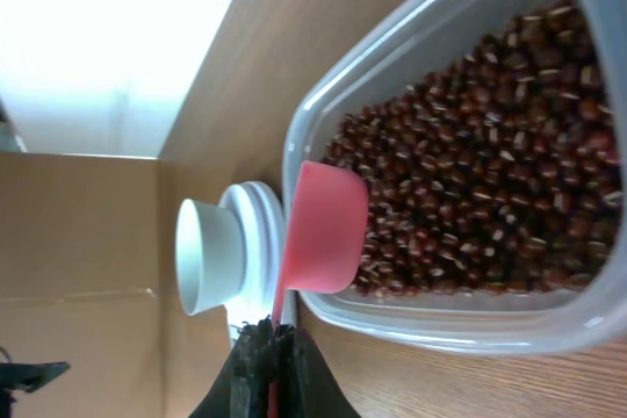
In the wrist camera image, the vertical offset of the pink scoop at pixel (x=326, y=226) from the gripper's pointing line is 19 millimetres up.
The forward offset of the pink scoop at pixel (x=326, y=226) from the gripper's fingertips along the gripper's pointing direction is 30 millimetres.
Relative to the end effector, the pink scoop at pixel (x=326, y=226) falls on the right.
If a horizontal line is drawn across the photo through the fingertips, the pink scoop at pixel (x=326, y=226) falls above it.
